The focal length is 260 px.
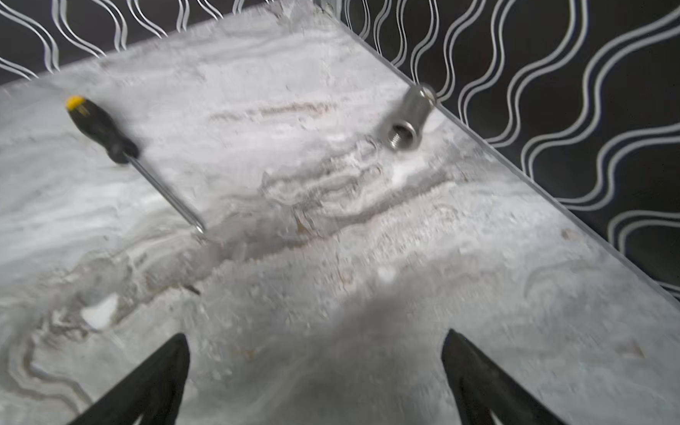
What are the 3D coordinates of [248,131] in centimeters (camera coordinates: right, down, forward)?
(-8.6, -7.0, 23.1)

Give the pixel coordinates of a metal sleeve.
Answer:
[407,116]

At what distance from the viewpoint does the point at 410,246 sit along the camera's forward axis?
179mm

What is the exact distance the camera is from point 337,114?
0.244 m

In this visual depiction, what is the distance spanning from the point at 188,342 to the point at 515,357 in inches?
7.14

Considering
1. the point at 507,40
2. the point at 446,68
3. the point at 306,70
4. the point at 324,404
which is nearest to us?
the point at 324,404

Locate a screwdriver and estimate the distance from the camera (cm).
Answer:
(102, 131), 21.2 cm

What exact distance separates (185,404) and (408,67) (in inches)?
12.73

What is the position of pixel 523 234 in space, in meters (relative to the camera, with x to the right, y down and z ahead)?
(0.124, 0.014, 0.187)

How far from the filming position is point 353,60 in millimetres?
294

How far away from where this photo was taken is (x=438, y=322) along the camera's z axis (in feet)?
0.512

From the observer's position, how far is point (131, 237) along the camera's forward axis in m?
0.176

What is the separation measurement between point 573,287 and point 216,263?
0.735 ft

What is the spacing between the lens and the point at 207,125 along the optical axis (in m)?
0.234

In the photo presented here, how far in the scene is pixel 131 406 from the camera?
0.211 feet

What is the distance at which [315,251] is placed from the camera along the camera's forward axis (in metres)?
0.175

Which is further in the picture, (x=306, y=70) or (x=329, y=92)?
(x=306, y=70)

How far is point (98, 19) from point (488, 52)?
45.7 centimetres

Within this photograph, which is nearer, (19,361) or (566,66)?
(19,361)
